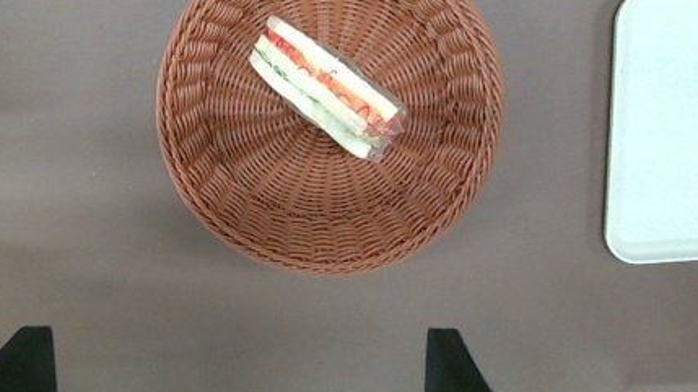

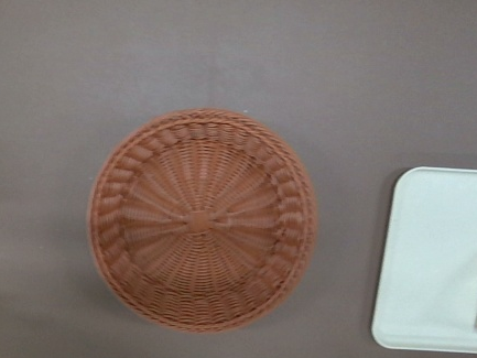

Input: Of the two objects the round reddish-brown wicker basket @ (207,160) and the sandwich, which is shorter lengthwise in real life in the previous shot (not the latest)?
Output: the sandwich
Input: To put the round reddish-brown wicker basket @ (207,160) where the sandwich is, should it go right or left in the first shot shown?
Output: right
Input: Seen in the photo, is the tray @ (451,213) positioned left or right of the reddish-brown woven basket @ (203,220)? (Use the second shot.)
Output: right
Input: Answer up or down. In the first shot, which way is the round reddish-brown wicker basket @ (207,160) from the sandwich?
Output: down
